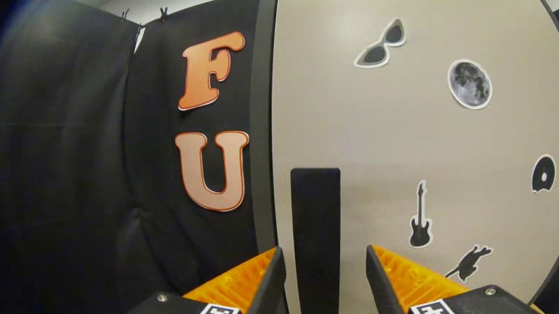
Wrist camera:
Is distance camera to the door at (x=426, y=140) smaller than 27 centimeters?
yes
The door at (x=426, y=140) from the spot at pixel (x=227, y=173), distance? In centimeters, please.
63.0
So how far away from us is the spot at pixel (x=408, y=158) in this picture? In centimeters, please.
16.6
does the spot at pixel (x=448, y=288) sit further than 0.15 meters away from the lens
no
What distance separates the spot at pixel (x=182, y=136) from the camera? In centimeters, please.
78.1
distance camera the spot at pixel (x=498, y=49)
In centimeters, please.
13.4
